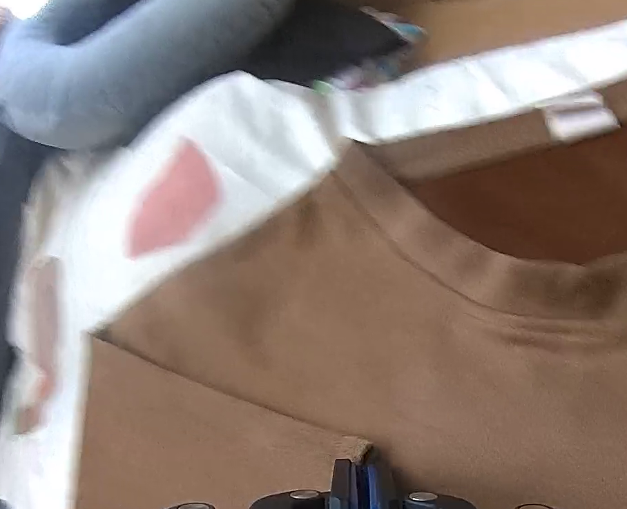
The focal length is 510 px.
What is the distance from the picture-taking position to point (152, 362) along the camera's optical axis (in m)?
0.239

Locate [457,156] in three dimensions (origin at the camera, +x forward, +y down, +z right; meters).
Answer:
(0.202, -0.041, 0.057)

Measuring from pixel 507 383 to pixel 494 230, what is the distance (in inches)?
2.22

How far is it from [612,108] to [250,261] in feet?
0.555

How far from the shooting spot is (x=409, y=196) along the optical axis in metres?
0.203

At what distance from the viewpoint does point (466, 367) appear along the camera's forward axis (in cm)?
14.7

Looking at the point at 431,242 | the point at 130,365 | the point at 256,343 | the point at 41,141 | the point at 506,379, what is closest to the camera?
the point at 506,379

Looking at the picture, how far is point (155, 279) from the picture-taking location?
27.0cm

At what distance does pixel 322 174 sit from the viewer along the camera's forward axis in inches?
9.11

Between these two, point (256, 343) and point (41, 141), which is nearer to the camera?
point (256, 343)

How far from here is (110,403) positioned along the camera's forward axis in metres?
0.243

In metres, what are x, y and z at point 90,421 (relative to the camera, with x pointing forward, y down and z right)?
(0.247, 0.083, -0.120)

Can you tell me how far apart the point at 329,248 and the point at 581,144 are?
4.30 inches

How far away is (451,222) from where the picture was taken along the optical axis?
0.183 m

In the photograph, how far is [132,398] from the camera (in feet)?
0.769

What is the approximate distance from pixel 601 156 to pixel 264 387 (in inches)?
6.03

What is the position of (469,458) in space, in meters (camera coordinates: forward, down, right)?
(0.131, 0.056, 0.043)

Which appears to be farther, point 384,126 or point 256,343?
point 384,126

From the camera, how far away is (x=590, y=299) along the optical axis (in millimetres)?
131

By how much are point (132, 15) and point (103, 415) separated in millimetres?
258

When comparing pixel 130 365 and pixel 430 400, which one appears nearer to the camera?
pixel 430 400

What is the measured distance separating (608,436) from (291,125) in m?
0.216

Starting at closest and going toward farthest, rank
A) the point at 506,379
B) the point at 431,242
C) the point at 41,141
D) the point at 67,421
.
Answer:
the point at 506,379, the point at 431,242, the point at 67,421, the point at 41,141
